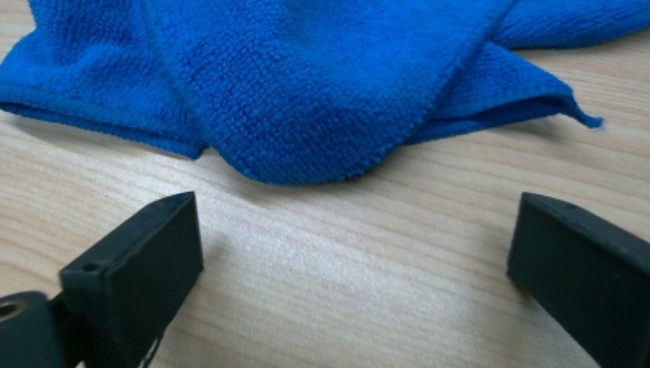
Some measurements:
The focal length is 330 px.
**At what distance from the camera does the spot at (37, 74) appear?**
That's 141 mm.

**How far back from the lens is the spot at (557, 128)?**
Somewhere near 142 mm.

**the spot at (157, 289) vs the spot at (489, 298), which is further away**
The spot at (489, 298).

**Can you tell how far the spot at (82, 124) is from the camera?**
Roughly 146 mm.

